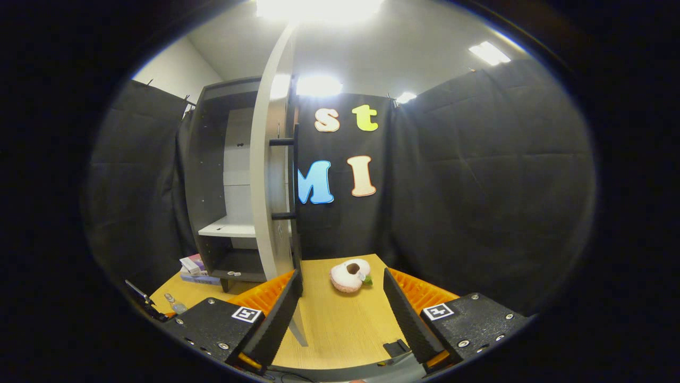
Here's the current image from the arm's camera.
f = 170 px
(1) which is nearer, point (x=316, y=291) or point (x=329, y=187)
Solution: Point (x=316, y=291)
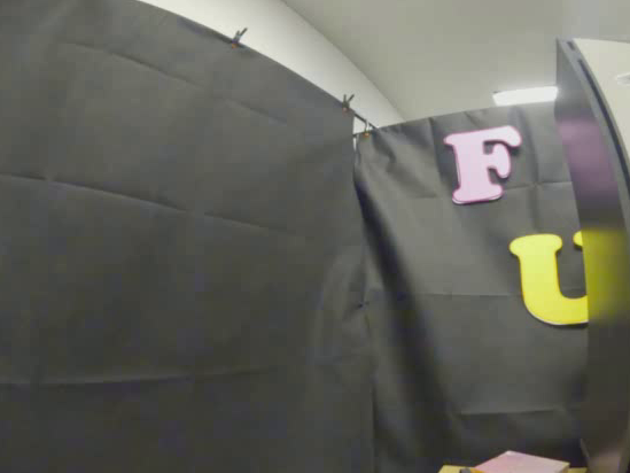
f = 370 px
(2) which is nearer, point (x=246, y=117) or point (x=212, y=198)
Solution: Point (x=212, y=198)
